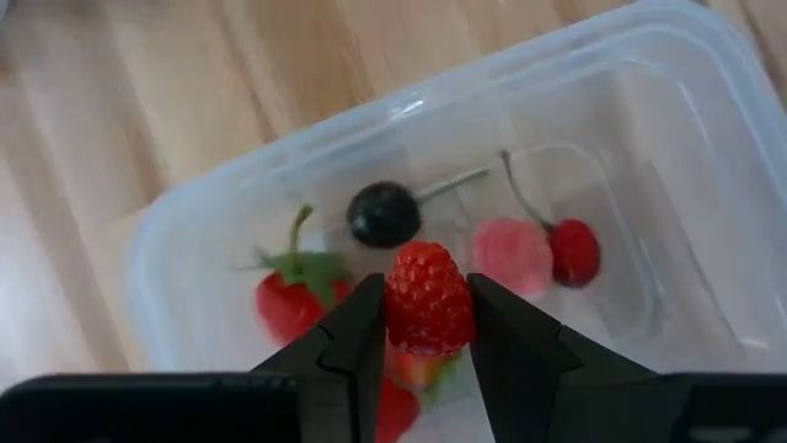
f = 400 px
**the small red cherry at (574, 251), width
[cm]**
1.8 centimetres

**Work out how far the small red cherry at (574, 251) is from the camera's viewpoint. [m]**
0.146 metres

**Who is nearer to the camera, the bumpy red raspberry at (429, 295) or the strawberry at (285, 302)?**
The bumpy red raspberry

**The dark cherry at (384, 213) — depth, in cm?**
14.7 centimetres

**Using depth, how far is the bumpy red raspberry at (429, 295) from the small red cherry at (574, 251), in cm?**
8.0 centimetres

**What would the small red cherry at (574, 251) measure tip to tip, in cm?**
2.5 centimetres

